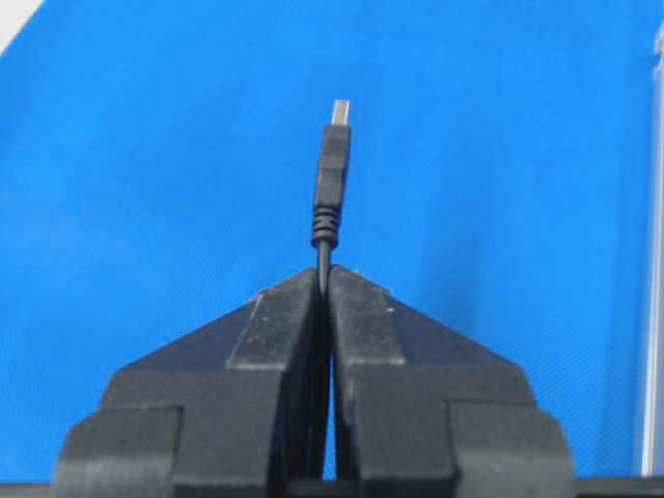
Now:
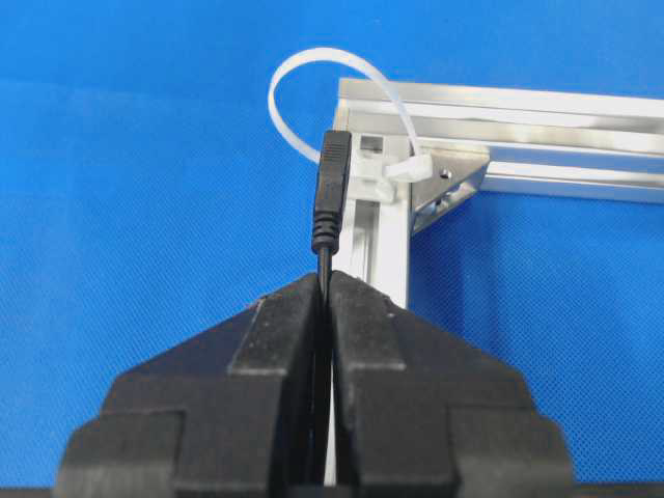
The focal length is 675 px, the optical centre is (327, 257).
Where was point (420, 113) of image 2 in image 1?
out of view
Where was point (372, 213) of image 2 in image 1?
out of view
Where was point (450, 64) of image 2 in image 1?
out of view
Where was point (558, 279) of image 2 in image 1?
out of view
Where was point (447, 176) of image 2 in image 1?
out of view
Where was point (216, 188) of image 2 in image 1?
[536, 80]
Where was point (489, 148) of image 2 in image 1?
out of view
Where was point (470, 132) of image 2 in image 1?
out of view
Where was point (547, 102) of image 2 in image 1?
out of view
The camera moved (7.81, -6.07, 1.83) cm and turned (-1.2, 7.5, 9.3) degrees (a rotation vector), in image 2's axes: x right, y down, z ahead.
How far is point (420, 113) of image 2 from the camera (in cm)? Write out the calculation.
Same point in image 1: out of view, so can't triangulate
Depth: about 23.7 cm
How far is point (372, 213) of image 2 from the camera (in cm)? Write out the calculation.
Same point in image 1: out of view, so can't triangulate
Depth: about 22.4 cm
